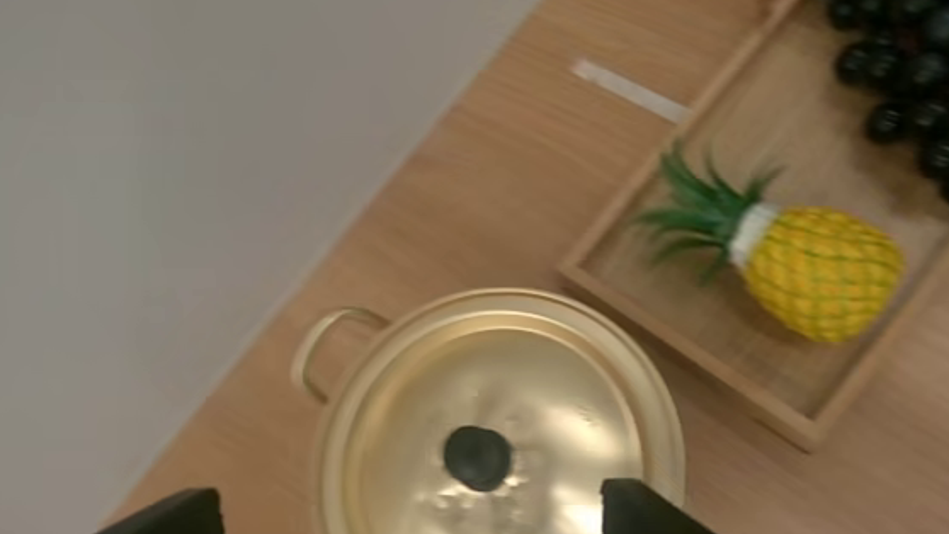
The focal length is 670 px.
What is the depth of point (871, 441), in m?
0.325
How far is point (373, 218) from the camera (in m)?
0.445
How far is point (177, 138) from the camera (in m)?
0.318
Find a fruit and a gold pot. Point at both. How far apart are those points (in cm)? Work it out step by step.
Fruit: at (820, 267), depth ≈ 29.2 cm
Gold pot: at (480, 424), depth ≈ 30.0 cm
Offset across the image ≈ 16.6 cm
Depth offset = 30.0 - 29.2 = 0.8 cm
Distance = sqrt(offset across the image^2 + depth offset^2) = sqrt(16.6^2 + 0.8^2) = 16.6 cm
